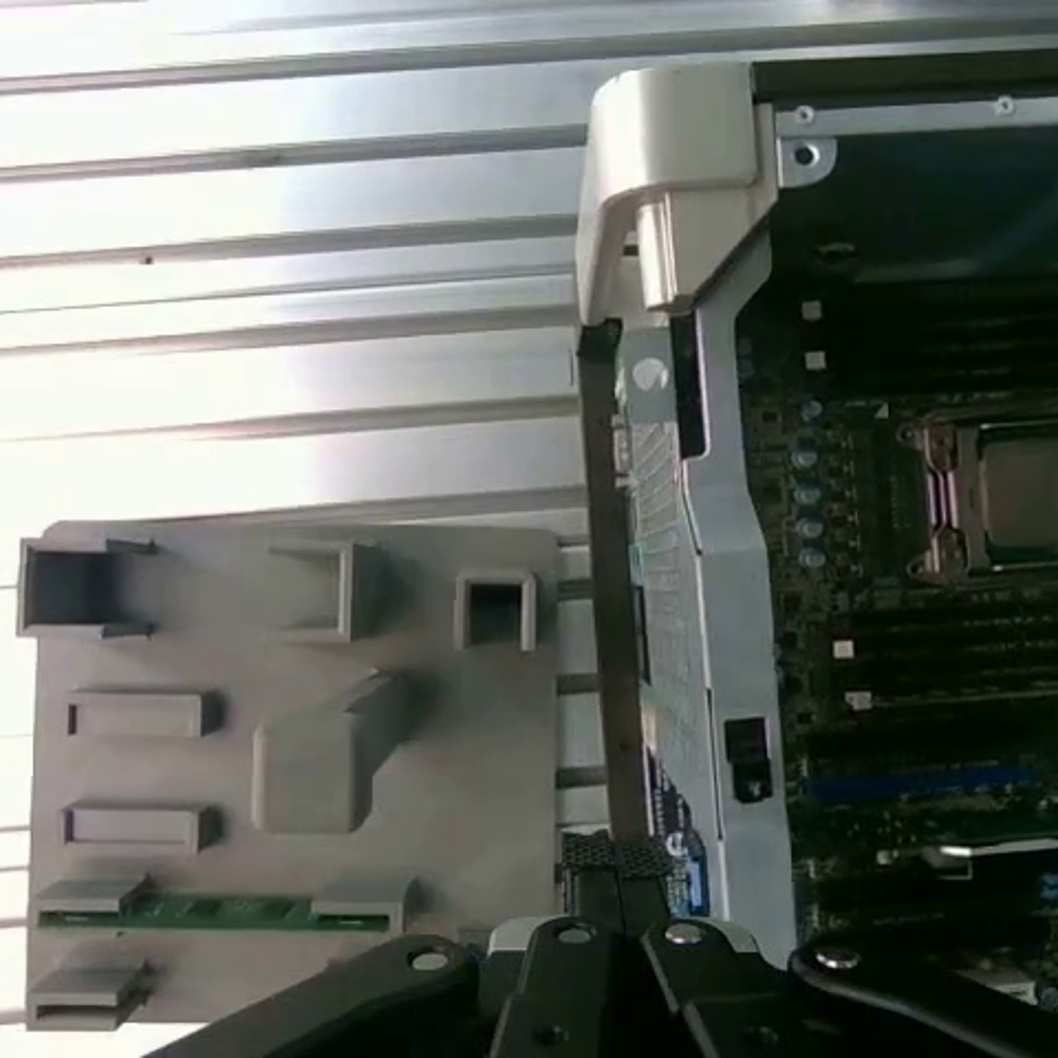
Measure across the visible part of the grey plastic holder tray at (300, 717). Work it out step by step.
True span ~ 21.5 cm
Edge pixels: (34, 776), (554, 769)
Span in pixels = sqrt((554 - 34)**2 + (776 - 769)**2) = 520 px
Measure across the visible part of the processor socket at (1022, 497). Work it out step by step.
True span ~ 6.9 cm
Edge pixels: (1013, 406), (1030, 573)
Span in pixels = sqrt((1030 - 1013)**2 + (573 - 406)**2) = 168 px
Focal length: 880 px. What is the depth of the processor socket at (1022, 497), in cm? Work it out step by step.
Depth = focal length * true span / span in pixels = 880 * 6.9 / 168 = 36.1 cm
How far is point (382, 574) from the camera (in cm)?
36.6
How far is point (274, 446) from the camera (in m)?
0.37
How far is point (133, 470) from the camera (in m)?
0.37
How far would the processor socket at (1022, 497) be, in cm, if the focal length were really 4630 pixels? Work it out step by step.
Depth = focal length * true span / span in pixels = 4630 * 6.9 / 168 = 190.2 cm
